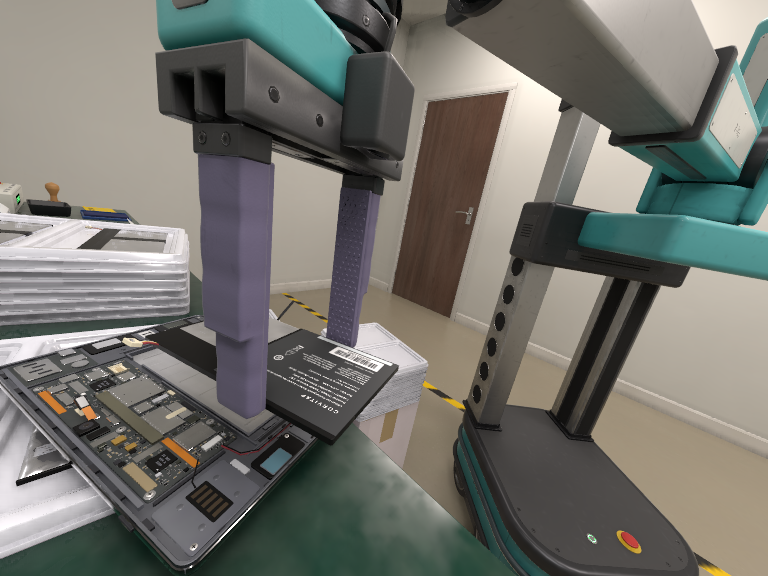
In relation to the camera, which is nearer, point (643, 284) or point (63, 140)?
point (643, 284)

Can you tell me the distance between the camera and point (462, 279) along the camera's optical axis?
2613 mm

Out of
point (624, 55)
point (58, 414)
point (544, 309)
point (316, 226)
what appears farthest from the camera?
point (316, 226)

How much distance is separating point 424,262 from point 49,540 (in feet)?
9.349

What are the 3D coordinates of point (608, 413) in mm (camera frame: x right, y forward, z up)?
(1354, 1666, -757)

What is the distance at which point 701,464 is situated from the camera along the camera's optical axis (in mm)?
1381

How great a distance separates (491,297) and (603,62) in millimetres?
2381

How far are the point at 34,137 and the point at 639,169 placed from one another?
3.371 meters

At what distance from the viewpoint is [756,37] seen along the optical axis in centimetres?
64.6

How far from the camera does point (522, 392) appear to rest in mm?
1720

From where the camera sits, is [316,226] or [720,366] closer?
[720,366]

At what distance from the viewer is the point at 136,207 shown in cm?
171.1

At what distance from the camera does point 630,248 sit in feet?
1.958

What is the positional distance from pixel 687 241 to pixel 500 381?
59.1cm

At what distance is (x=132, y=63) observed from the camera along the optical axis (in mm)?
1517

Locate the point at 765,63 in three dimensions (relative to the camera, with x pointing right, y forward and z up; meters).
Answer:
(0.859, 0.622, 0.506)

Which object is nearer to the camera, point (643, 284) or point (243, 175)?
point (243, 175)

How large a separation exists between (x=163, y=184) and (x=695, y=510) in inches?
124.55

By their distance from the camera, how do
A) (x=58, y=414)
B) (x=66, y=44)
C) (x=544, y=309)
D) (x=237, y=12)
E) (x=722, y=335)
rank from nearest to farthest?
1. (x=237, y=12)
2. (x=58, y=414)
3. (x=66, y=44)
4. (x=722, y=335)
5. (x=544, y=309)

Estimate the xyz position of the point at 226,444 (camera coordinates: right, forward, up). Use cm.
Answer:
(-10.7, 18.8, -10.7)

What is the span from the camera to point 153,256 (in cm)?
34.5

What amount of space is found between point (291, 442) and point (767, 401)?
8.440 feet

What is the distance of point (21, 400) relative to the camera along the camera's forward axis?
0.621ft
